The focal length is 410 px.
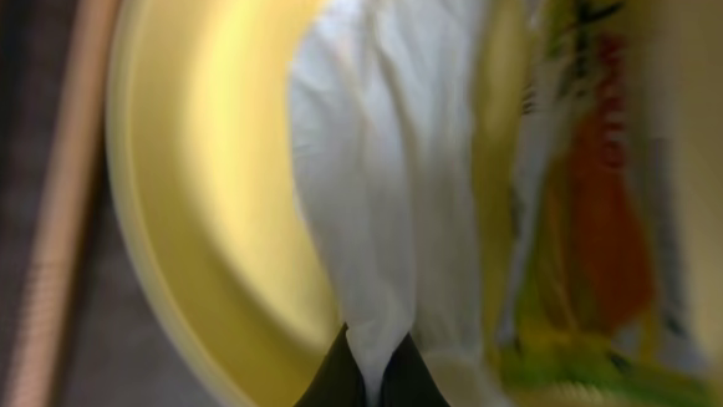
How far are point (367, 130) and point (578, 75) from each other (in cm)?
5.6

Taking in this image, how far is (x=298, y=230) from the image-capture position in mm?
114

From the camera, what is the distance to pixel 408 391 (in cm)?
6.5

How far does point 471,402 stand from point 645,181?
0.07 meters

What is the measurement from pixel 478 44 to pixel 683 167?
6.0 centimetres

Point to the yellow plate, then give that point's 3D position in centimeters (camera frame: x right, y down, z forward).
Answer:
(186, 230), at (-4.7, 0.7, 10.9)

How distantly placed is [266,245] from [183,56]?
0.06 m

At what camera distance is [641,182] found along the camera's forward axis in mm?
97

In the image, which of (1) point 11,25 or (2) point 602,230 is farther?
(1) point 11,25

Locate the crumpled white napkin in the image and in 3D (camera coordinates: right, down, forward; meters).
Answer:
[392,168], at (0.009, -0.010, 0.111)

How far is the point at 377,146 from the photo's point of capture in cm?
11.2

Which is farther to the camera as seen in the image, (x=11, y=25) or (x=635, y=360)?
(x=11, y=25)

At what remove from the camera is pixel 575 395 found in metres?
0.10

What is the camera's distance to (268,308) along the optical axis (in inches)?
4.44

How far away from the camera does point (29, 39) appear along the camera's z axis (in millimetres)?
127

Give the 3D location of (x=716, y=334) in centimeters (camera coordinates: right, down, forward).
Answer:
(8.6, 3.2, 9.5)

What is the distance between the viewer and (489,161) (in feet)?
0.36

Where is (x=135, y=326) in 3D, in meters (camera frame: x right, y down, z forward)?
(-0.068, 0.037, 0.122)

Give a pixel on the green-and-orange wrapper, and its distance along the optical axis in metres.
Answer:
[584,230], 0.100 metres
